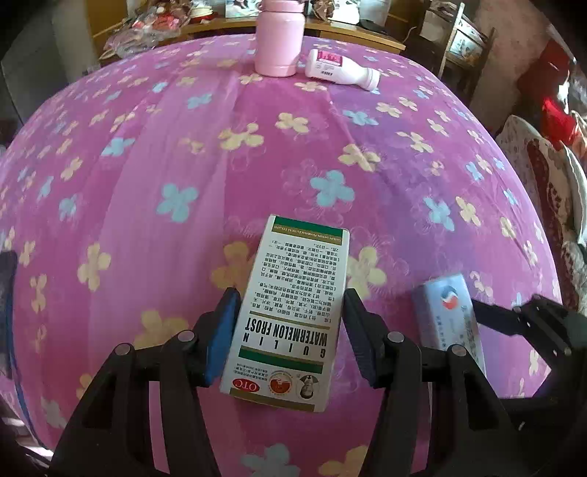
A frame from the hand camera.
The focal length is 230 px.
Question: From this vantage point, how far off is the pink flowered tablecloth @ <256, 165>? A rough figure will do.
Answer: Roughly 0.19 m from the viewpoint.

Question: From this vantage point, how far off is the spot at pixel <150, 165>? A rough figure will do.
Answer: Roughly 0.18 m from the viewpoint.

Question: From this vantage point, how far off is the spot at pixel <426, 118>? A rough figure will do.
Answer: Roughly 0.27 m from the viewpoint.

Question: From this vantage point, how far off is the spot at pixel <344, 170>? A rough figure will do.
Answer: Roughly 0.19 m from the viewpoint.

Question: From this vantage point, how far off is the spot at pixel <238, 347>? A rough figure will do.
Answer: Roughly 0.09 m from the viewpoint.

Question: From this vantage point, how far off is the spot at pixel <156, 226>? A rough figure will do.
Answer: Roughly 0.15 m from the viewpoint.

